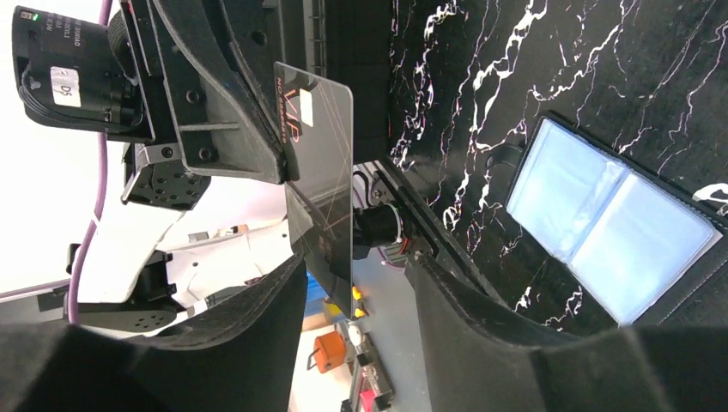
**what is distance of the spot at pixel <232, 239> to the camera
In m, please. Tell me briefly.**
Along the camera's viewing axis, the spot at pixel <232, 239> is 0.502 metres out.

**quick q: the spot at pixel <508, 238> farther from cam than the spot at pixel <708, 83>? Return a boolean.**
true

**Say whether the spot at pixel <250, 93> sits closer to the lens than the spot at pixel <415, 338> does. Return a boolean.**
true

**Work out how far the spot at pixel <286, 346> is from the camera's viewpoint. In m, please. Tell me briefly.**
Seen from the camera, the spot at pixel <286, 346> lies at a depth of 0.108 metres.

